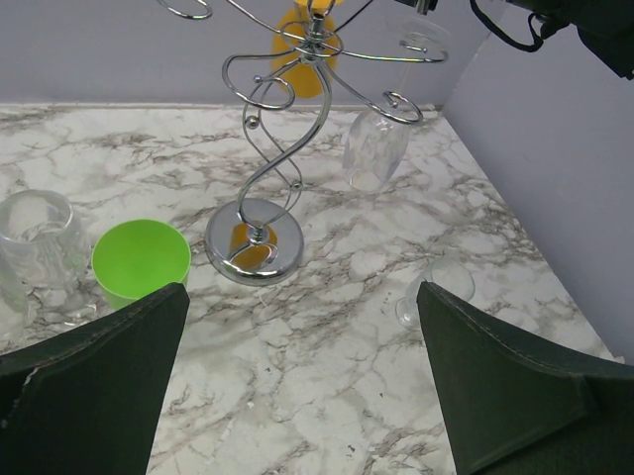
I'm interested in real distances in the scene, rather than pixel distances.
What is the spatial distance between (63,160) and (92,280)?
0.694ft

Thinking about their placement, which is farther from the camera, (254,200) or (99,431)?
(254,200)

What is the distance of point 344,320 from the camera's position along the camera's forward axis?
21.96 inches

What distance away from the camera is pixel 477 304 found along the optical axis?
2.123 feet

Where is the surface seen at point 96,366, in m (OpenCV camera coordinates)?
(-0.052, 0.029, 0.089)

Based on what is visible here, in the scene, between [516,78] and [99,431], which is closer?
[99,431]

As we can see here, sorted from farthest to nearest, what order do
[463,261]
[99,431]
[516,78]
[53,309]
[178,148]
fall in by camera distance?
[516,78] > [463,261] > [178,148] > [53,309] > [99,431]

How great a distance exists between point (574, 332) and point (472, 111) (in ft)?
1.76

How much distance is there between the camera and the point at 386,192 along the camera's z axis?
736mm

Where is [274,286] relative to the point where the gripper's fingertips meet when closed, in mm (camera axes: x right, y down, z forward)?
(-58, 44, 406)

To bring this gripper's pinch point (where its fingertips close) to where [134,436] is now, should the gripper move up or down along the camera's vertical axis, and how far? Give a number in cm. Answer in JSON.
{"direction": "down", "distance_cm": 3.6}

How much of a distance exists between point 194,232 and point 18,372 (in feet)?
1.70

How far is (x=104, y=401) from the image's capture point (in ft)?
0.30

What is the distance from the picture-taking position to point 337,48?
34.0cm

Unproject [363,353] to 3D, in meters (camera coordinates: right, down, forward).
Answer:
(0.059, 0.154, 0.537)

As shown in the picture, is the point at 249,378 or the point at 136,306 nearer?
the point at 136,306

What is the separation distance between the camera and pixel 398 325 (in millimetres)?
580

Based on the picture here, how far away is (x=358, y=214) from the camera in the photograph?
0.68 meters

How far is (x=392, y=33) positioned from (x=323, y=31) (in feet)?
1.64

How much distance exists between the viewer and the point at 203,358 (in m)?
0.47

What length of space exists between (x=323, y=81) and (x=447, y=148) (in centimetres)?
58.1

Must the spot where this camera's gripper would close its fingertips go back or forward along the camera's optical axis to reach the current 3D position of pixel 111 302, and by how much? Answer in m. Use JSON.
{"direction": "forward", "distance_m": 0.196}

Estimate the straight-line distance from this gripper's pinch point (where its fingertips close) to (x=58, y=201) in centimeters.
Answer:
29.9

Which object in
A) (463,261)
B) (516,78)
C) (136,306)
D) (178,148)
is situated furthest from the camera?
(516,78)

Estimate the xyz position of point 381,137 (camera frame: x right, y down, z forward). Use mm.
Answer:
(68, -117, 431)

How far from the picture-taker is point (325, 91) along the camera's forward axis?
1.272 ft

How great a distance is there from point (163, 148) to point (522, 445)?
0.67m
